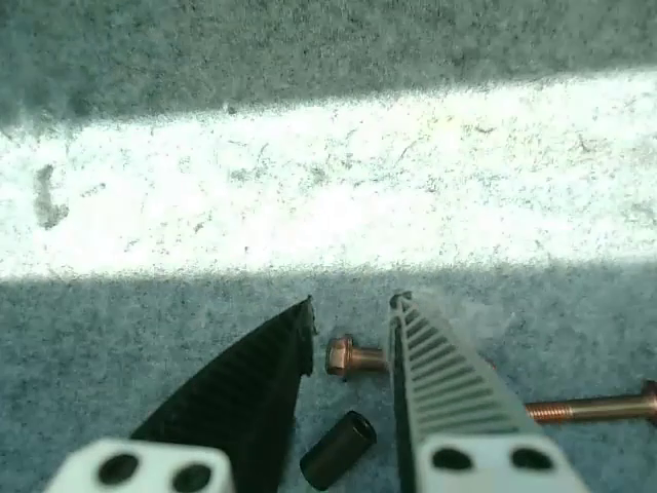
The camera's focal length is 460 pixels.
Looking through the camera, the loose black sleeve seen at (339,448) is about 8.1 inches away.
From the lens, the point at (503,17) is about 7.3 inches away.
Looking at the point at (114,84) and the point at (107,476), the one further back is the point at (114,84).
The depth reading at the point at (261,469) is 3.5 inches.
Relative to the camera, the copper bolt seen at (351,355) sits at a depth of 8.1 inches.
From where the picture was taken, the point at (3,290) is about 8.2 inches away.
